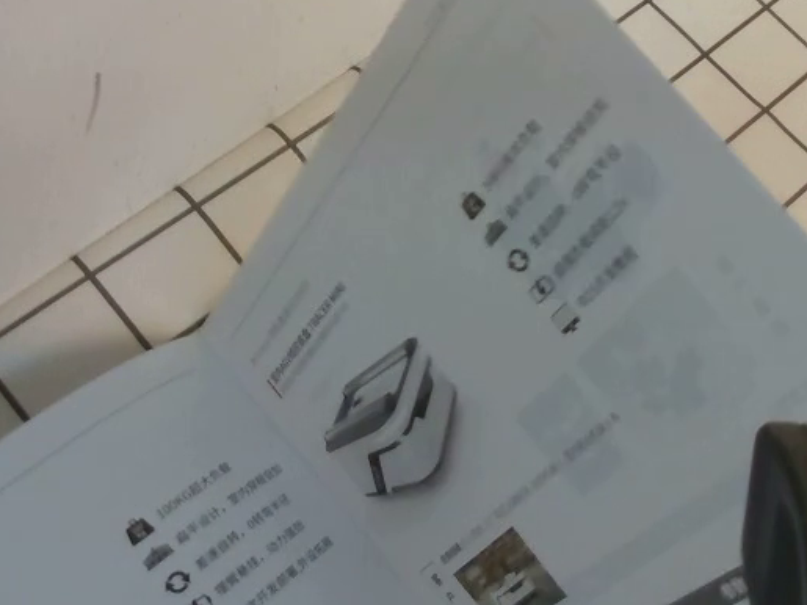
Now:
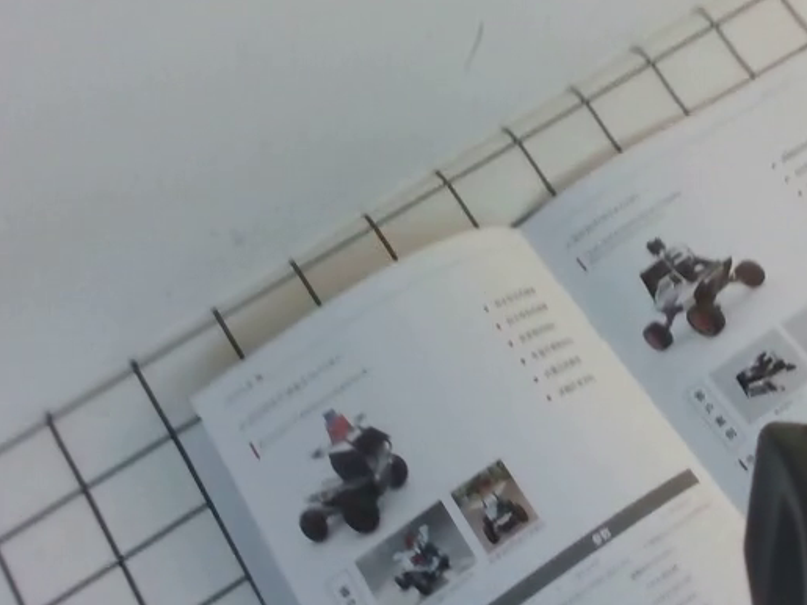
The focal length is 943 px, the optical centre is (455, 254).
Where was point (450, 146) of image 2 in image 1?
[90, 224]
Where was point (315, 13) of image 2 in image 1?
out of view
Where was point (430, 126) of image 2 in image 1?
[47, 206]
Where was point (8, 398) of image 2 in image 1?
out of view
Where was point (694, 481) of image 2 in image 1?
out of view
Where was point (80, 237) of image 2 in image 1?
out of view
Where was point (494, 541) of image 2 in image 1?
out of view
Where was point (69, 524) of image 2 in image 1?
out of view
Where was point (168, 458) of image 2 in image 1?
out of view
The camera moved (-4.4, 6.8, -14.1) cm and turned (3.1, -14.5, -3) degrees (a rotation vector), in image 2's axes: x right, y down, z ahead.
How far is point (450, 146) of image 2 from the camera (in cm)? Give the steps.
Match in image 1: (90, 224)
Lens distortion: small
Corrected for the turn = (90, 224) rotated by (-3.1, 14.5, 3) degrees = (346, 264)
Shift in y = 264 - 146 = 118 px
Pixels from centre = 264 - 254 = 10 px
Depth = (focal length * move down - pixels from centre * move ahead) / shift = (943 * 6.8 - 10 * (-14.1)) / 118 = (6412.4 - (-141)) / 118 = 6553.4 / 118 = 55.5 cm
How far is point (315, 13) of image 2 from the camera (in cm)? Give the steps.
Match in image 1: out of view, so can't triangulate
Estimated depth: about 39.0 cm
